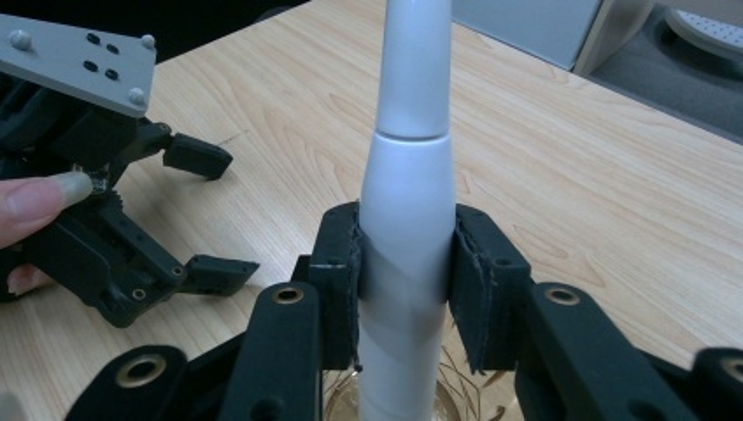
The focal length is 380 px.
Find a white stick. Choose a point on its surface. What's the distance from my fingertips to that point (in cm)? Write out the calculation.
Where the fingertips would meet: pixel (401, 232), depth ≈ 11.2 cm
White stick: pixel (409, 202), depth ≈ 8.3 cm
Forward = object depth − fingertip depth = 8.3 − 11.2 = -2.9 cm
Right of the fingertips ≈ -0.1 cm
Down from the fingertips ≈ -0.8 cm
Total distance = √(forward² + right² + down²) = √((-2.9)² + (-0.1)² + (-0.8)²) = 3.0 cm
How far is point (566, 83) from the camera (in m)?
0.345
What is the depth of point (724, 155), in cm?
28.7
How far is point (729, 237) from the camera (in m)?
0.242
